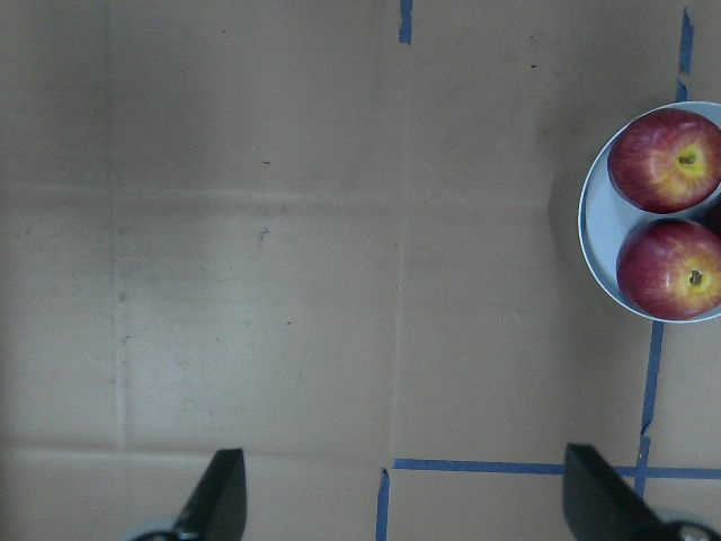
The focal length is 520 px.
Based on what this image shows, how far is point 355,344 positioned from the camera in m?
0.468

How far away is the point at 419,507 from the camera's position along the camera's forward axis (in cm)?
48.7

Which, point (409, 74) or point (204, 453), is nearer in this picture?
point (409, 74)

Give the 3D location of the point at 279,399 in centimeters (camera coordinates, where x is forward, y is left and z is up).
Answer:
(47.5, 7.5, -11.7)

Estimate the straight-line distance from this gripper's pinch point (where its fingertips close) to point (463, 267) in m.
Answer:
0.314

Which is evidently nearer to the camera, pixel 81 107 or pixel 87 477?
pixel 81 107

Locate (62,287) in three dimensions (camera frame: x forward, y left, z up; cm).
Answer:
(46.4, 26.6, -1.5)

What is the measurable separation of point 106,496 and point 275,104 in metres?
0.391

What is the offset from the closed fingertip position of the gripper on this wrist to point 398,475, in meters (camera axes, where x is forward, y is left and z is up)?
(0.323, -0.021, -0.131)

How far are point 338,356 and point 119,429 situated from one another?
0.213m

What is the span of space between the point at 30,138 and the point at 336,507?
426 mm

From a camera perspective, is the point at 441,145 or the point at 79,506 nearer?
the point at 441,145

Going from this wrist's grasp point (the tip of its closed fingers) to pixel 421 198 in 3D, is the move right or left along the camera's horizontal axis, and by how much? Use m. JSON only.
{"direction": "right", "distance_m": 0.039}

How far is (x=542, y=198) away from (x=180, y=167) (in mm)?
312

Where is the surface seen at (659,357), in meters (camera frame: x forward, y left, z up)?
(0.467, -0.265, -0.078)

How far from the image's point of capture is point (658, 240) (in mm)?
400

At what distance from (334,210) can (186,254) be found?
0.443 feet

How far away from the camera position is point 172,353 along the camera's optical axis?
470 millimetres

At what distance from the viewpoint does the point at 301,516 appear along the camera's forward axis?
48.9cm

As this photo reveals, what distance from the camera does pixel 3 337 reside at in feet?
1.543

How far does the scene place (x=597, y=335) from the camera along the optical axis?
46.5cm

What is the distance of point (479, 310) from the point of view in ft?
1.520

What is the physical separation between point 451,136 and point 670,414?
0.319 m

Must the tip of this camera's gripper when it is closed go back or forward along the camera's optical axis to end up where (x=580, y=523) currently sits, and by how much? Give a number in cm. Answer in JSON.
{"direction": "back", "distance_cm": 2.6}

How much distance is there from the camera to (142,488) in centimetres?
48.7
